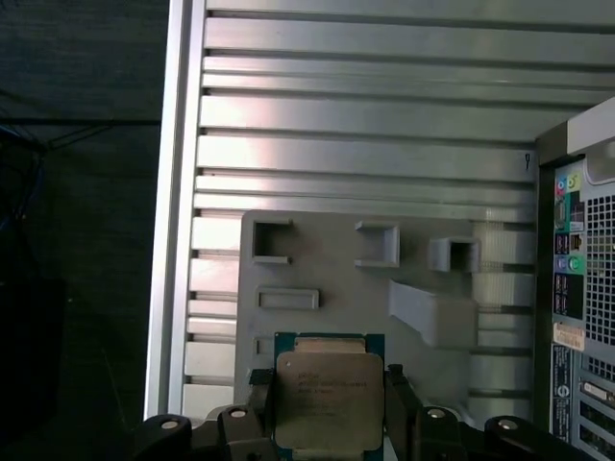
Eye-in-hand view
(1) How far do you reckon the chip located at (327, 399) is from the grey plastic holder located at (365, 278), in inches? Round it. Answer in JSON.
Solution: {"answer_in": 8}
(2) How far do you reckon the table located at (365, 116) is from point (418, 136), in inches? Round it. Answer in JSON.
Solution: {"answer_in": 2}
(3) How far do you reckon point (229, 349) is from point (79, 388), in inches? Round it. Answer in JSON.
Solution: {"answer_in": 44}
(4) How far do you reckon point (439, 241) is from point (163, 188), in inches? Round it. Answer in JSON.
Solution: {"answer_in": 10}
